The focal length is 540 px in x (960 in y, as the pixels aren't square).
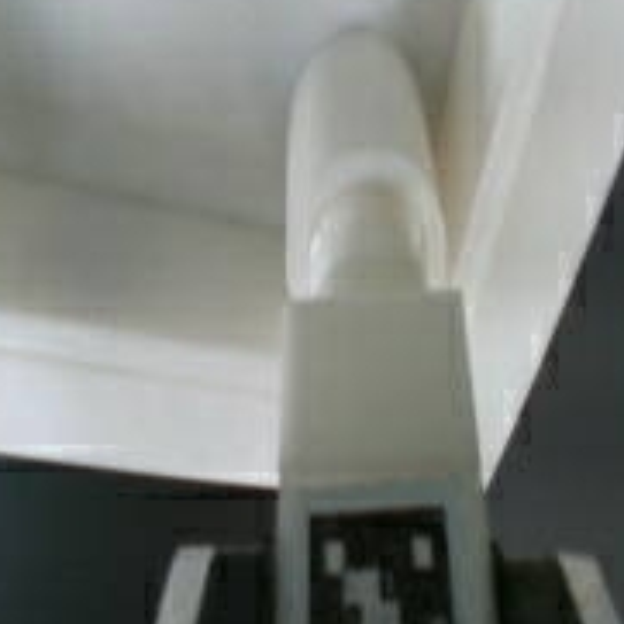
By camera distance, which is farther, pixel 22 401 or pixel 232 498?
pixel 232 498

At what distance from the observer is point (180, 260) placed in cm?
13.0

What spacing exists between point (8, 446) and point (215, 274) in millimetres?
52

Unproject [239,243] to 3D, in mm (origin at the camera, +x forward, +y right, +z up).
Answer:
(136, -18, 10)

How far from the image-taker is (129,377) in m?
0.124

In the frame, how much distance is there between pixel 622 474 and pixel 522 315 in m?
0.103

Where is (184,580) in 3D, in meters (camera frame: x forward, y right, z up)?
(0.076, -0.017, -0.021)

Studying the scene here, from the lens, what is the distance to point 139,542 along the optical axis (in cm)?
19.9

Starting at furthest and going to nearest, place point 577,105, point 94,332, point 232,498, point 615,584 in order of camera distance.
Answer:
point 615,584 → point 232,498 → point 94,332 → point 577,105

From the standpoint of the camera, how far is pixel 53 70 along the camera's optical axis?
121 mm

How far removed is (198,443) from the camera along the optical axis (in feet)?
0.437

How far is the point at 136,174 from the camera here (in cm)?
13.2

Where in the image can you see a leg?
[374,353]

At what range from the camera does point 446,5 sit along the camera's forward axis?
0.116 meters

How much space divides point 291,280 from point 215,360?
0.078 feet

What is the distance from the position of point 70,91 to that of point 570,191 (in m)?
0.107

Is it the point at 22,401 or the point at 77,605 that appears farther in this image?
the point at 77,605

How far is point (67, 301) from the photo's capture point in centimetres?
12.0
